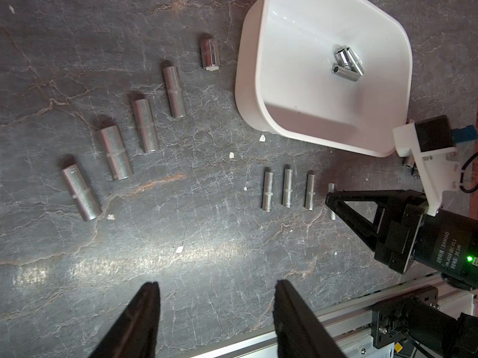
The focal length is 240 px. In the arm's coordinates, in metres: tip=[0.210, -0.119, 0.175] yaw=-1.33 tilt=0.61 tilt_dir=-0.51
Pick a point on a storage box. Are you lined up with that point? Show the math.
Storage box: at (254, 104)
Going straight down, the gripper lands at: (146, 204)
Offset right in the picture ≈ 0.095 m
Offset up in the picture ≈ 0.093 m
Picture right, in the arm's axes = (cos(yaw), sin(yaw)) = (cos(-1.33), sin(-1.33)) = (0.238, -0.971)
Picture up, in the arm's axes = (-sin(yaw), cos(yaw)) = (0.971, 0.238)
Move = offset right * picture right + offset up * picture up = 0.095 * (0.238, -0.971) + 0.093 * (0.971, 0.238) = (0.113, -0.070) m
New position = tip + move = (0.210, -0.119) + (0.113, -0.070) = (0.323, -0.189) m
Length of the move = sqrt(0.113^2 + (-0.070)^2) = 0.133 m
Lined up (within 0.02 m)? 0.133 >= 0.02, so no
